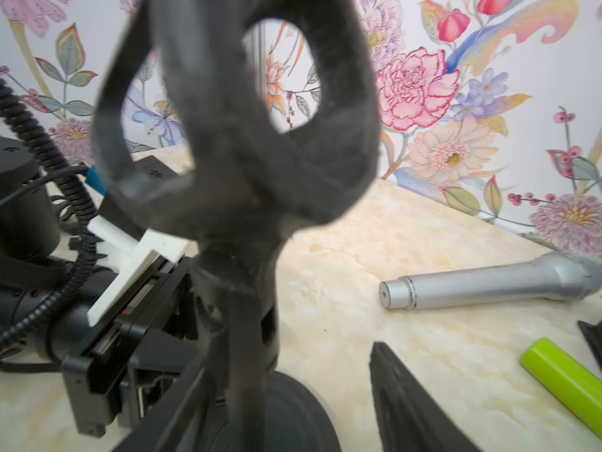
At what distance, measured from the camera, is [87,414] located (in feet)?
0.443

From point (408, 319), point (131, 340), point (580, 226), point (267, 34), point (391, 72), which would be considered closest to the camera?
point (131, 340)

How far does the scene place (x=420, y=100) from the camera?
45.8 cm

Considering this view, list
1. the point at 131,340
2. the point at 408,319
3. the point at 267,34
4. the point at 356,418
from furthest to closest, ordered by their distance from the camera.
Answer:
the point at 267,34, the point at 408,319, the point at 356,418, the point at 131,340

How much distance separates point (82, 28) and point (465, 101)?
2.297 ft

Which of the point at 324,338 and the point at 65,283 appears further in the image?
the point at 324,338

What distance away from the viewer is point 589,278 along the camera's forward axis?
26.8 cm

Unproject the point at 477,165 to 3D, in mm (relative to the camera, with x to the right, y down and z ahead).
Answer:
(298, -97, 432)

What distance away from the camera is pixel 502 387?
0.219m

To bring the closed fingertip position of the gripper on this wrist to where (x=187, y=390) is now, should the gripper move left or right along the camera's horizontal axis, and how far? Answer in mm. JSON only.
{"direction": "left", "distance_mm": 31}

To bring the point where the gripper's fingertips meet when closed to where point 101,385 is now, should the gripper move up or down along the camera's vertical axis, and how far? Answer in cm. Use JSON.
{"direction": "down", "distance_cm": 2.9}

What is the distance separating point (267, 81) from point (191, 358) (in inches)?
29.24

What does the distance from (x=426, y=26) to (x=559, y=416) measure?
491 millimetres

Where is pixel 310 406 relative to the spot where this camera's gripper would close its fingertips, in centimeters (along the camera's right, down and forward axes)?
(0.8, 6.7, 7.9)

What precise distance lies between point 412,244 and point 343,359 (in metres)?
0.202

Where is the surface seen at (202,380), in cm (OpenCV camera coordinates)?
(-3.2, 4.7, 8.3)

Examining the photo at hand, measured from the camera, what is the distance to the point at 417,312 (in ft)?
0.886

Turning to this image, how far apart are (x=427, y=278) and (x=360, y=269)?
76 mm

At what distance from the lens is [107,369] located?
0.443ft

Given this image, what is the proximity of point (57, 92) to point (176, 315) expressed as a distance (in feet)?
1.858

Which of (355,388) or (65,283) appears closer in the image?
(65,283)

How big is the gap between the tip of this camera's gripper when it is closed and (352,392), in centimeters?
13.7

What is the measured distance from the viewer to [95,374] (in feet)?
0.422

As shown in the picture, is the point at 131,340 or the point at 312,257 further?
the point at 312,257

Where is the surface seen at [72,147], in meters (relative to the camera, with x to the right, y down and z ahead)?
(-0.482, -0.154, 0.514)

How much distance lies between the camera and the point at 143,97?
557mm

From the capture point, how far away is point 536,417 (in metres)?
0.202
